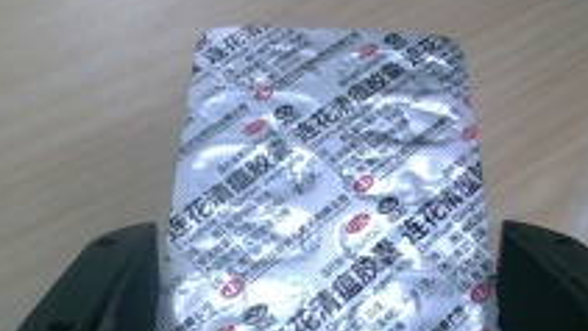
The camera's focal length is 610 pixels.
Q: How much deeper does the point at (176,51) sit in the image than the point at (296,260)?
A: 103 mm
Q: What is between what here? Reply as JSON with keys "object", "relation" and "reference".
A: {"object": "silver foil pack", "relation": "between", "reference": "two dark gripper fingers"}
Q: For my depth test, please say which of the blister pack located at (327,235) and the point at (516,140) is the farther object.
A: the point at (516,140)
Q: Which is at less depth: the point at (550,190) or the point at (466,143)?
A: the point at (466,143)
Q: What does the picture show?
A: A silver foil pack printed with Chinese text and small red ovals sits between two dark gripper fingers, with a light wood-grain surface behind it.
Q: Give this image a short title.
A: Foil pack between gripper fingers
